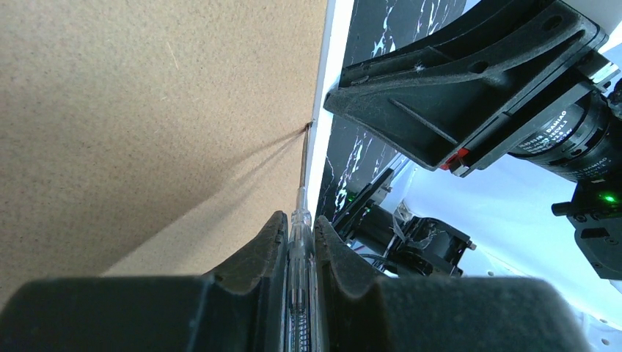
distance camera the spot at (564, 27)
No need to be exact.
Somewhere near 14 cm.
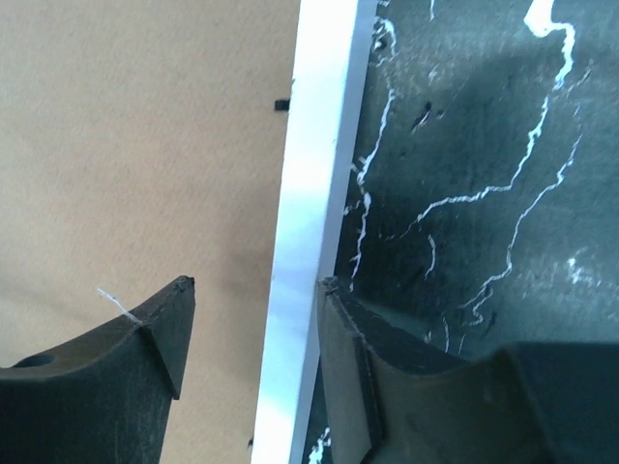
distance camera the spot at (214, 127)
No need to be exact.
Somewhere near 16 cm.
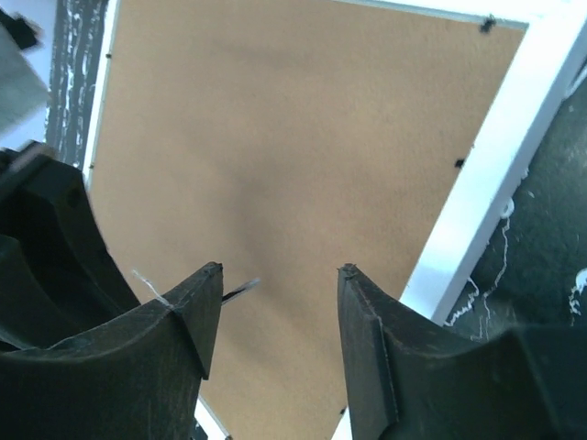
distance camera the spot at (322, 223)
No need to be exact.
Somewhere near 24 cm.
